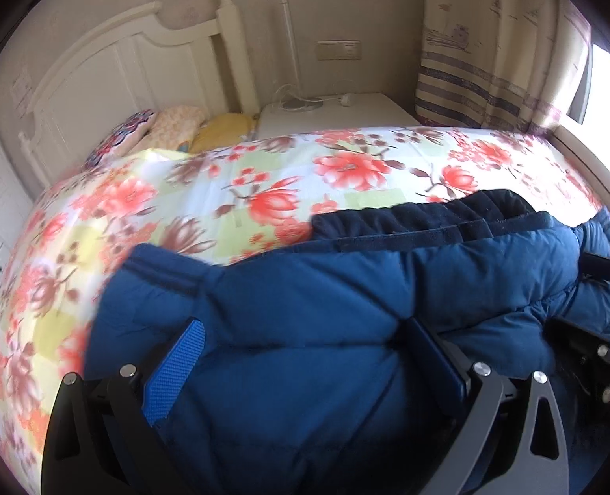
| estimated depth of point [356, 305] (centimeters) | 10 |
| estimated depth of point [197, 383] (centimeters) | 9 |
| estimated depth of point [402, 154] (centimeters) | 25 |
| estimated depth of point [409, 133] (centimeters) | 29 |
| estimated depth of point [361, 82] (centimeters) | 81 |
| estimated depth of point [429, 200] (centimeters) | 20 |
